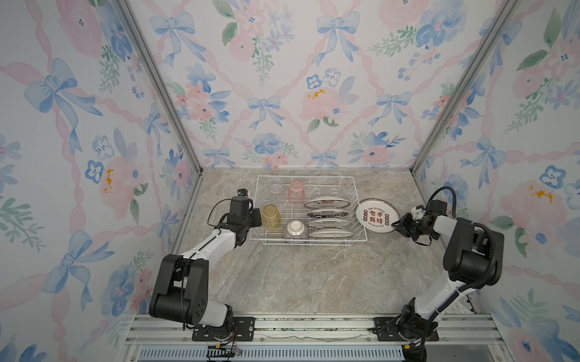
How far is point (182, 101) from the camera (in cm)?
96.4
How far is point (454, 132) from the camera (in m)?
0.967
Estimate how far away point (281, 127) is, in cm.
106.7
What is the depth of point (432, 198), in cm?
90.2
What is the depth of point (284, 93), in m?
0.952
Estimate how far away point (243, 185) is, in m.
1.160
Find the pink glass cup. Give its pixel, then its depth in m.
(298, 194), 1.018 m
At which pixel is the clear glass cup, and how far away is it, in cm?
(278, 186), 101.8 cm
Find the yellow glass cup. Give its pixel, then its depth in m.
(272, 220), 0.925 m
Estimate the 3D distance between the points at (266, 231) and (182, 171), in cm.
53.9
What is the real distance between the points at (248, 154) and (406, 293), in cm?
94.4
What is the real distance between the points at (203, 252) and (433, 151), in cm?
113.3
